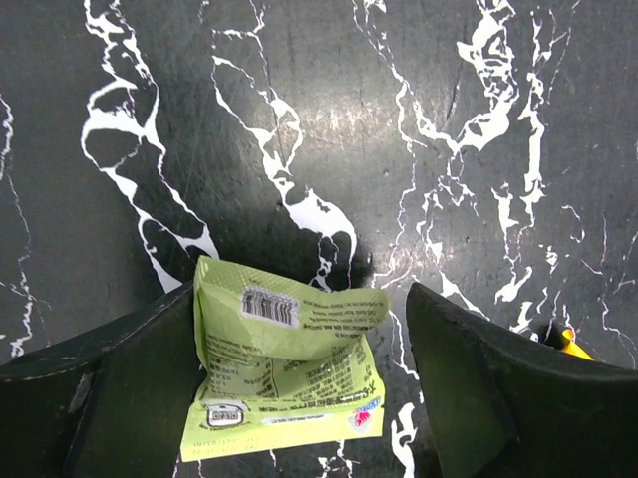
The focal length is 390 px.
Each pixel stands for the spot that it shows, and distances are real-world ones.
The spot at pixel (359, 198) and the spot at pixel (295, 128): distance?
=> 3.7 cm.
The spot at pixel (340, 78) and the spot at pixel (402, 379): distance?
=> 13.6 cm.
The spot at pixel (299, 239) and the spot at pixel (478, 452): distance?
=> 9.4 cm.
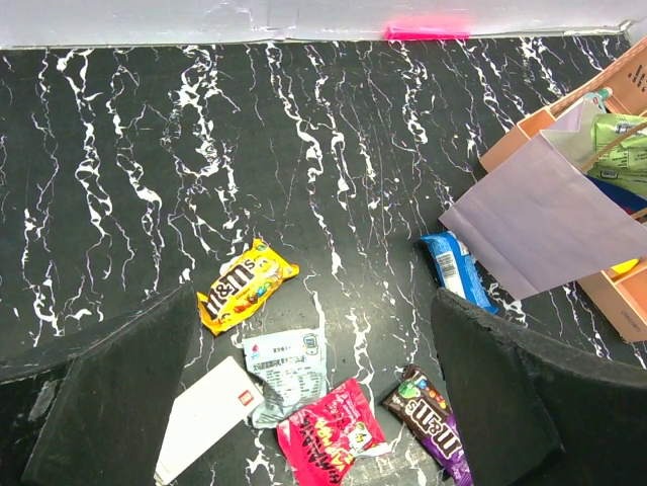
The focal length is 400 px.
The spot at pixel (310, 163) and the spot at pixel (454, 109): distance?
=> 26.4 cm.
The spot at pixel (325, 357) and the spot at pixel (88, 389): distance?
=> 36.7 cm.
The spot at pixel (240, 297) and the spot at pixel (54, 351): distance?
=> 35.1 cm.
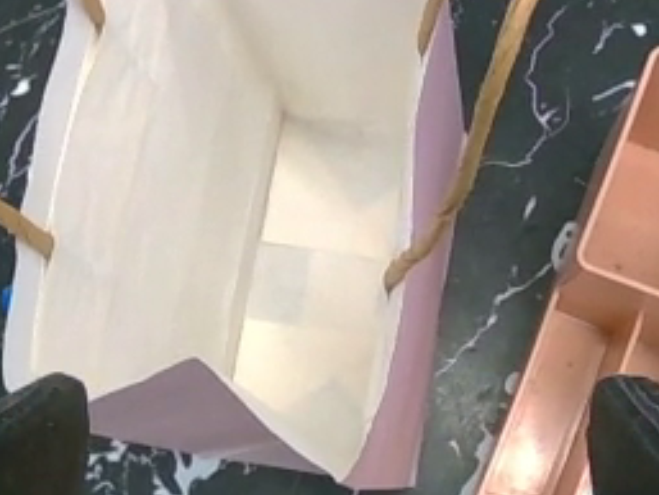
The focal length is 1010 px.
The spot at pixel (193, 265) and the spot at pixel (170, 324): distance?
=> 2.7 cm.
The spot at pixel (547, 365) and the spot at pixel (85, 414): distance?
=> 27.1 cm.
The spot at pixel (203, 352) and the spot at pixel (403, 293): distance?
=> 15.4 cm.
